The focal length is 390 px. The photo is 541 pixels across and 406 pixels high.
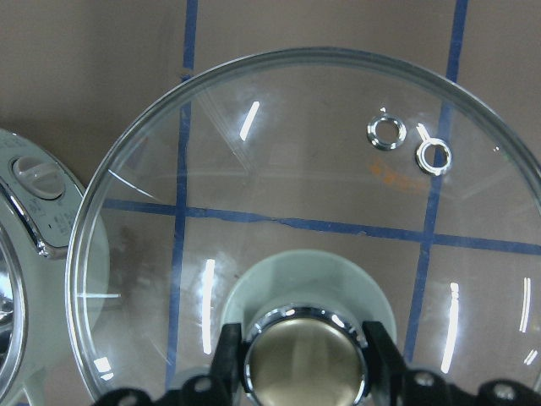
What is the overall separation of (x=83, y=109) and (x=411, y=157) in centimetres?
30.8

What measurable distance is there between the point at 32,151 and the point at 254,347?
0.898 feet

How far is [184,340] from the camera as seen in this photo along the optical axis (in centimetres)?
37.3

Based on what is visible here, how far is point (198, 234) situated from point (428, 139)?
224 mm

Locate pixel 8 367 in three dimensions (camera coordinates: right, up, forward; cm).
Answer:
(-18.1, -11.3, 26.8)

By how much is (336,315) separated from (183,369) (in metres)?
0.291

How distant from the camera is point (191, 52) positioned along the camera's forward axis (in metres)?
0.359

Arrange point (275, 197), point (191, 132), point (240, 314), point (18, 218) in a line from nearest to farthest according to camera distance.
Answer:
1. point (240, 314)
2. point (18, 218)
3. point (191, 132)
4. point (275, 197)

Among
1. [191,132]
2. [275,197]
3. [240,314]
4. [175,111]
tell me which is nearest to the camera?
[240,314]

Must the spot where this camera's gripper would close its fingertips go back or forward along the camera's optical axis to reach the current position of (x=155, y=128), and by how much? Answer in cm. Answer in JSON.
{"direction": "forward", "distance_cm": 3.5}

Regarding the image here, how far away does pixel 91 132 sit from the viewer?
376mm

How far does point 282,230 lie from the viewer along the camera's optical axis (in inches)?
14.68

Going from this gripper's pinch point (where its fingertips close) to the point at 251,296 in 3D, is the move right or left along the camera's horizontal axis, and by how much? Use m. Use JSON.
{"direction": "left", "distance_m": 0.020}

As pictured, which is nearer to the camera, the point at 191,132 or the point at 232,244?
the point at 191,132

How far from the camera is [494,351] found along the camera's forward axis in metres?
0.367

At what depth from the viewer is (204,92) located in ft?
0.641

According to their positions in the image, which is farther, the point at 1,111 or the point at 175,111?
the point at 1,111

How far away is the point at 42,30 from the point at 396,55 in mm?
327

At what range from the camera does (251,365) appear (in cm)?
13.2

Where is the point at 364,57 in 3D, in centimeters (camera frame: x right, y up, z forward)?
(4.4, 6.9, 18.6)

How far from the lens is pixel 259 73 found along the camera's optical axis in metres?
0.193

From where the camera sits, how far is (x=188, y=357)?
0.374 m

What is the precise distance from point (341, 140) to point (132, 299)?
0.245m

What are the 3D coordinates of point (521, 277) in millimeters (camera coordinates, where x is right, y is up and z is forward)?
(229, -68, 359)

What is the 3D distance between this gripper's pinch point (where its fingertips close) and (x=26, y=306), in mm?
205

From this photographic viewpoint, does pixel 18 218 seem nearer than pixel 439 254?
Yes

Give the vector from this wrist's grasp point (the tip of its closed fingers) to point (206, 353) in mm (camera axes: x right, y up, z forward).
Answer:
(-74, -85, 211)
